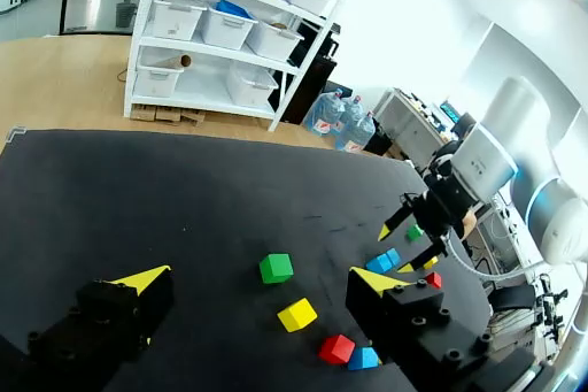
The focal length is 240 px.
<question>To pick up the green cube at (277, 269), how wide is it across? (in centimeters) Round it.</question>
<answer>4 centimeters wide.</answer>
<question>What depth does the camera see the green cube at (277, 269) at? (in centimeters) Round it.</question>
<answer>Looks like 28 centimeters.</answer>
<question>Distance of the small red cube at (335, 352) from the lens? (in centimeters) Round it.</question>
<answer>About 23 centimeters.</answer>
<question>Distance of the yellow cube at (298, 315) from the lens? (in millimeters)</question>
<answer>It's 249 millimeters away.</answer>
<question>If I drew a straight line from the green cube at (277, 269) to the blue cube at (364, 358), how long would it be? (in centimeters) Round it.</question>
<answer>Close to 18 centimeters.</answer>
